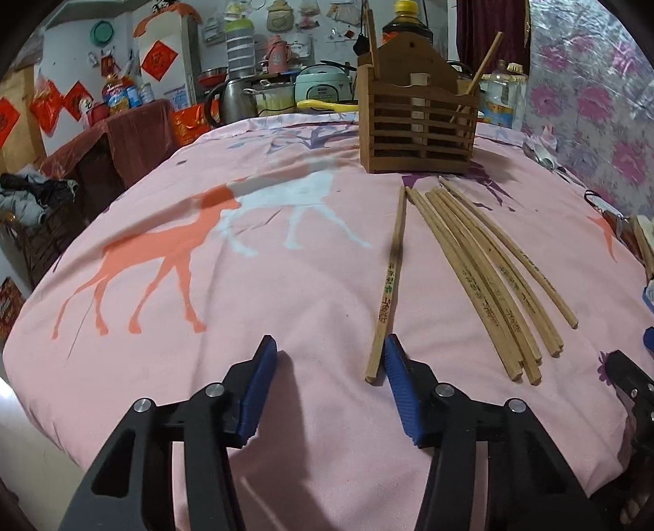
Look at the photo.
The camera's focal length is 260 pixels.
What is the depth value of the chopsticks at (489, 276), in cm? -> Approximately 15.5 centimeters.
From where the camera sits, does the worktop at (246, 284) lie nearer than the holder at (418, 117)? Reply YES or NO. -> YES
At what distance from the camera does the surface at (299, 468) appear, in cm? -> 7.9 centimeters.
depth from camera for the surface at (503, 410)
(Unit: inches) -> It's 2.3 inches away.
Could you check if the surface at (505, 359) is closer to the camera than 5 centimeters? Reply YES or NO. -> NO
